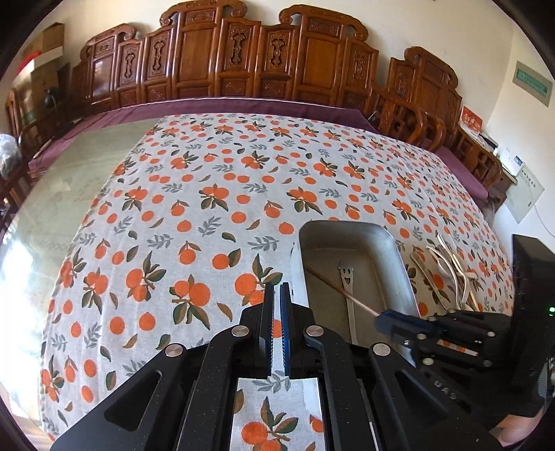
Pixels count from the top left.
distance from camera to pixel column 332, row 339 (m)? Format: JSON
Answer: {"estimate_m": 0.074}
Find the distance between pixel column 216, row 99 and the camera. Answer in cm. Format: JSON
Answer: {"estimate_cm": 93.7}
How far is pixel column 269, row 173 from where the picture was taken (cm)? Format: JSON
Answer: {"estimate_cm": 36.6}
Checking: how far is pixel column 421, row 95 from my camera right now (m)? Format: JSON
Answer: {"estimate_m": 0.950}
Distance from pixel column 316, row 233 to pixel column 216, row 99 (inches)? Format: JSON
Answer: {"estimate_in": 42.1}
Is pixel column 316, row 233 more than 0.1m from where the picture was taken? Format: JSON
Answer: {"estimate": true}
